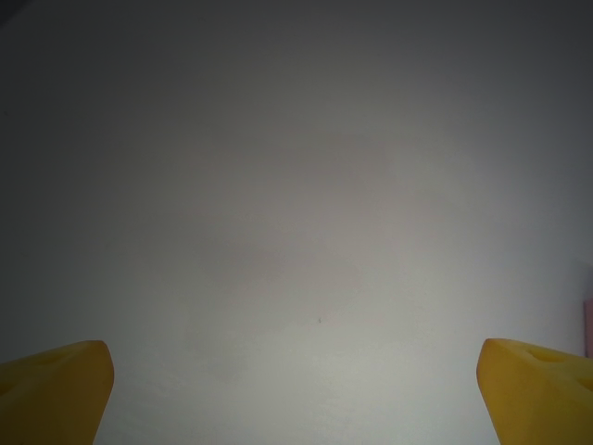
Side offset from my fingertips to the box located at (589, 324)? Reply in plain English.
The side-to-side move that centers the gripper on the box located at (589, 324) is 20.2 centimetres right.
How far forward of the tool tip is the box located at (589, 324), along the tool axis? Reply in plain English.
Ignoring sideways offset, the box located at (589, 324) is ahead of the fingertips along the gripper's pointing direction by 12.9 centimetres.
